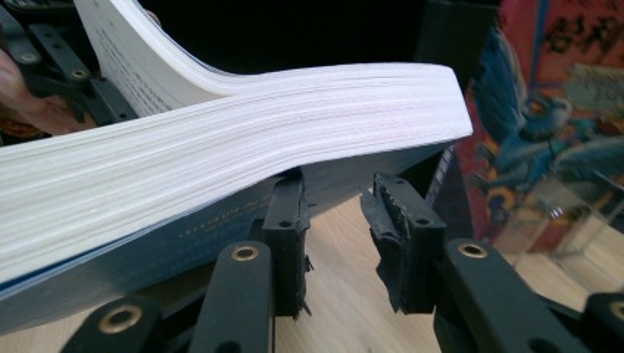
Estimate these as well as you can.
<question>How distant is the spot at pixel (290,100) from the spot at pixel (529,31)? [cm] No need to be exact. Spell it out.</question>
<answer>Twenty centimetres</answer>
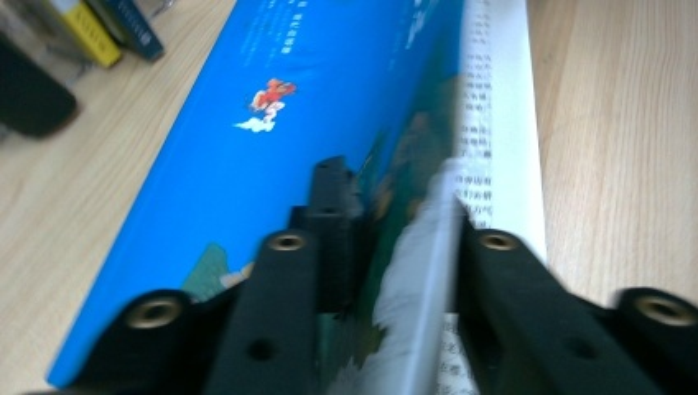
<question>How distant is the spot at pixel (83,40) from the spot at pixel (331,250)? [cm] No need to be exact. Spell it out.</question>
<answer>Twenty-five centimetres</answer>
